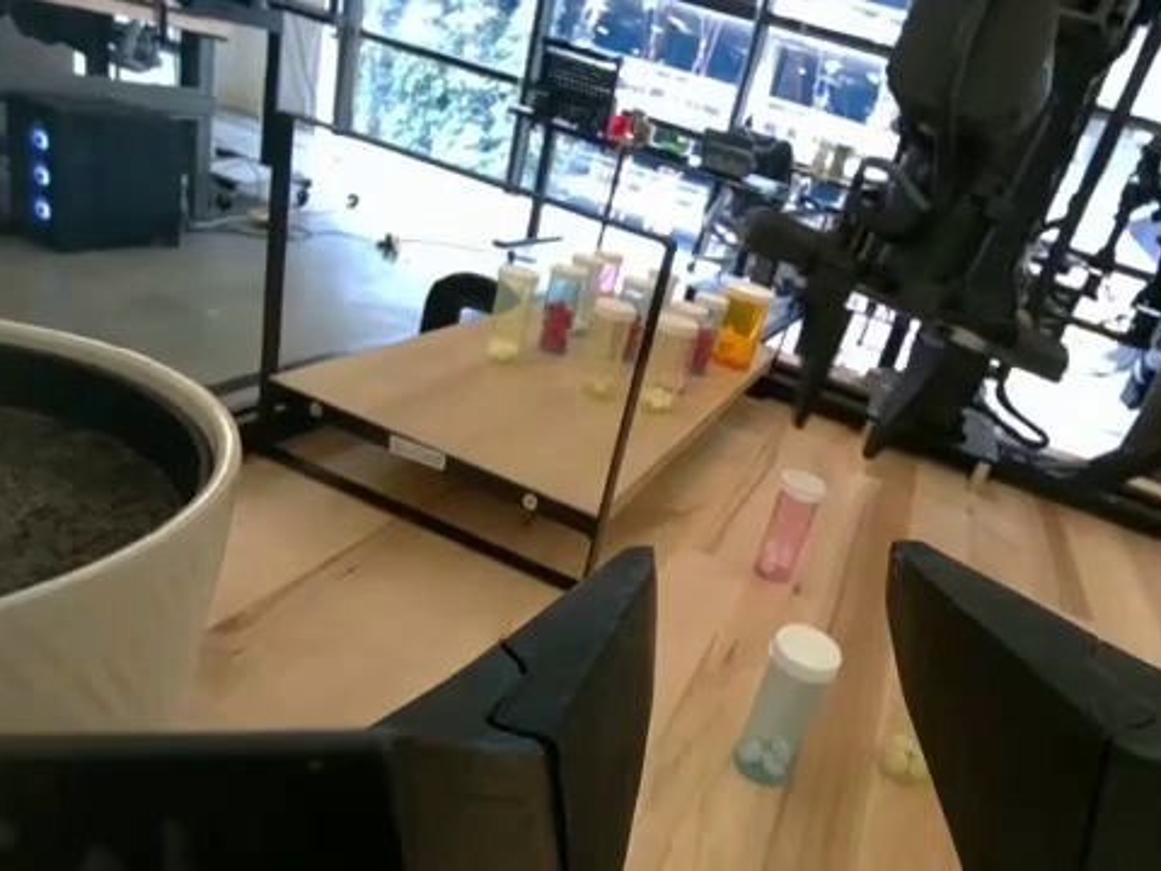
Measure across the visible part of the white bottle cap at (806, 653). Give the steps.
Actual span ~ 2.7 cm
Opposite edges: (774, 637), (838, 669)
Span in the image = sqrt((838 - 774)**2 + (669 - 637)**2) = 72 px
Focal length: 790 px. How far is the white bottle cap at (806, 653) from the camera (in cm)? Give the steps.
Distance from the camera = focal length * actual span / span in the image = 790 * 2.7 / 72 = 29.6 cm
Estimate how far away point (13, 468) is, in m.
0.179
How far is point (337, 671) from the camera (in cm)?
31.0
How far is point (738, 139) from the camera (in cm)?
330.0
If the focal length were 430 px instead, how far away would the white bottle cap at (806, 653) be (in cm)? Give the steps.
Distance from the camera = focal length * actual span / span in the image = 430 * 2.7 / 72 = 16.1 cm
